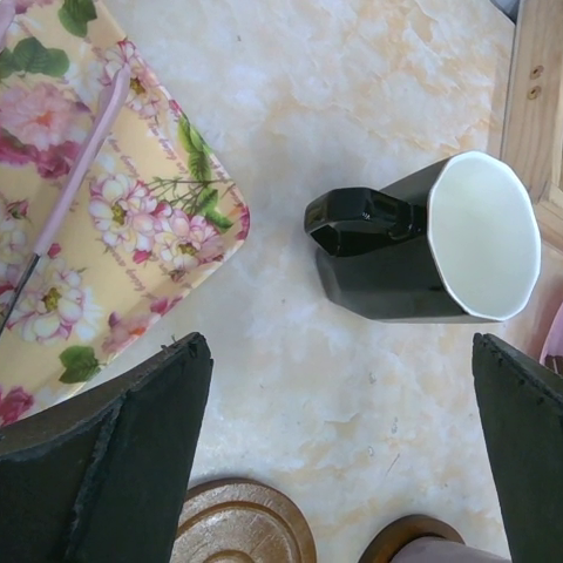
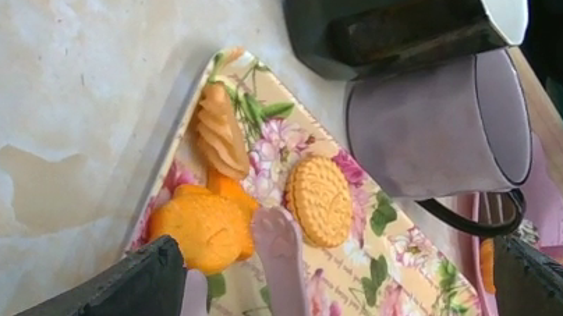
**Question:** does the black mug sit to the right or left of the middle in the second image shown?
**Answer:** right

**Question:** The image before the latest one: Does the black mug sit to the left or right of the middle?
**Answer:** right

